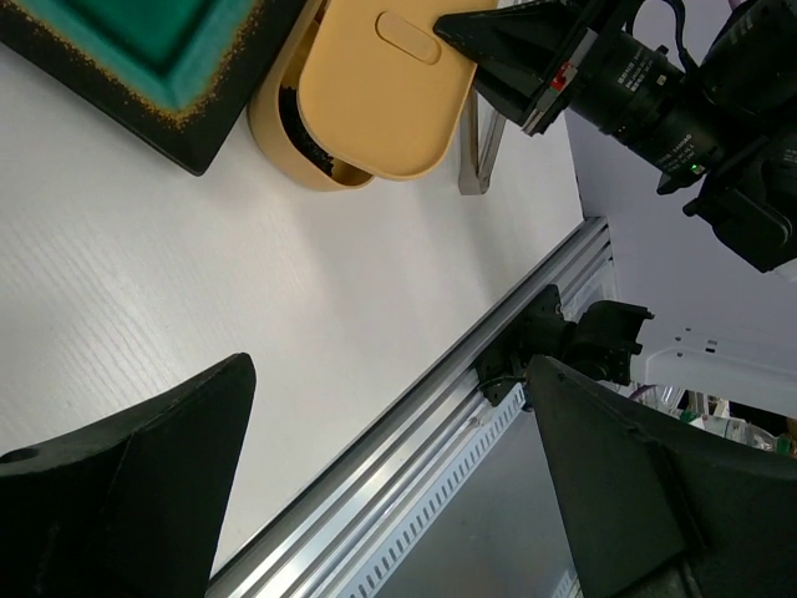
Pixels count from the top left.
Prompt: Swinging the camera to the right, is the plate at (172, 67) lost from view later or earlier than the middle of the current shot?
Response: Earlier.

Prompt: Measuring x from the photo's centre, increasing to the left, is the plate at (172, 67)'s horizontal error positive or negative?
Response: Positive.

